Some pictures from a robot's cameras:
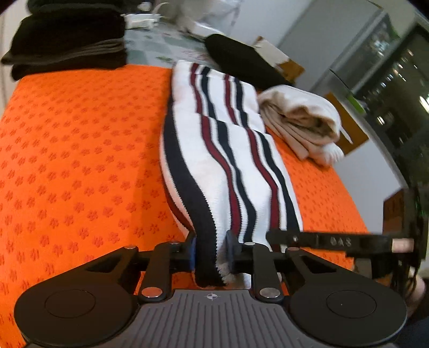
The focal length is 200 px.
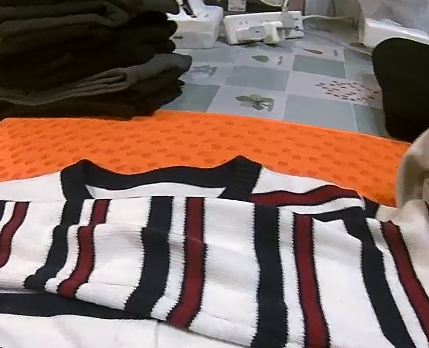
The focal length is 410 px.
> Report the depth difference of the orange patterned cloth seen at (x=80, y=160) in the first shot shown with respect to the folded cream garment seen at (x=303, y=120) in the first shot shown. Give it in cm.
-21.4
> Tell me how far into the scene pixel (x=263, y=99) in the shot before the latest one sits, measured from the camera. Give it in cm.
43.2
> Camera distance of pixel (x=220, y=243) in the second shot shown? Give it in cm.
32.3
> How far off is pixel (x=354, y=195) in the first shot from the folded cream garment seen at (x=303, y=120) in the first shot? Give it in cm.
156.0
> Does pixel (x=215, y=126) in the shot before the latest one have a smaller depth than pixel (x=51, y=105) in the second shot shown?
Yes.
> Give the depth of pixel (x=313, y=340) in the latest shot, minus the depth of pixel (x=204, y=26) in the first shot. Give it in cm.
-39.0
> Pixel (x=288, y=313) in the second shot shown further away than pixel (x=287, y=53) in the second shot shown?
No.
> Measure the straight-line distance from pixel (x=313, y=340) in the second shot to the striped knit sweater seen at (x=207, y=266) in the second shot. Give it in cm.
9.3
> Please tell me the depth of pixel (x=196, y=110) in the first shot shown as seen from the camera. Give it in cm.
28.9
